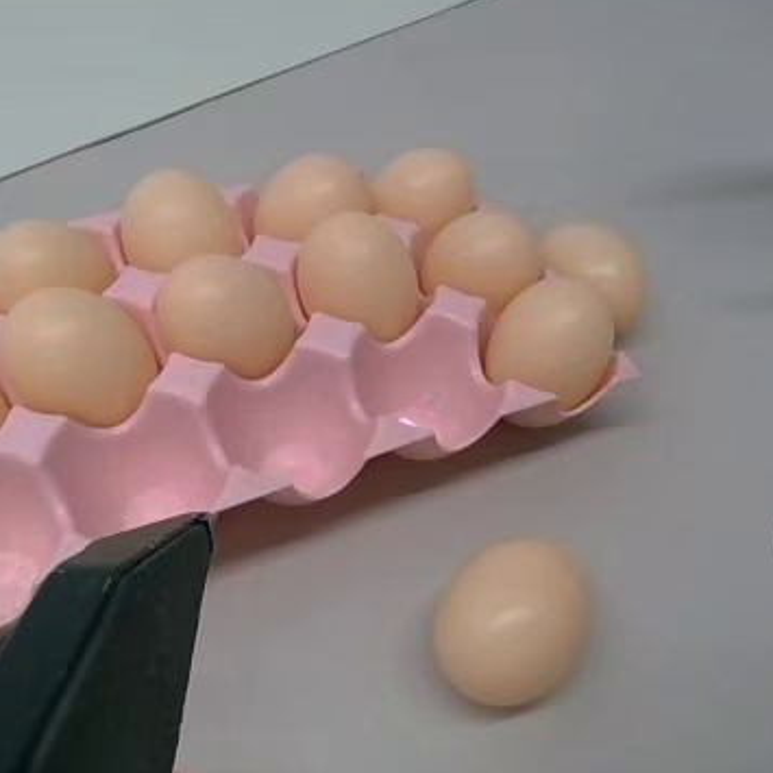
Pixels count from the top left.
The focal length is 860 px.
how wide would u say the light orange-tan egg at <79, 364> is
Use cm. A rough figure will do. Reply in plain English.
The light orange-tan egg at <79, 364> is roughly 4 centimeters across.
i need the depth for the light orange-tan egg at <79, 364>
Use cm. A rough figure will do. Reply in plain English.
From the lens, the light orange-tan egg at <79, 364> is about 23 centimeters away.
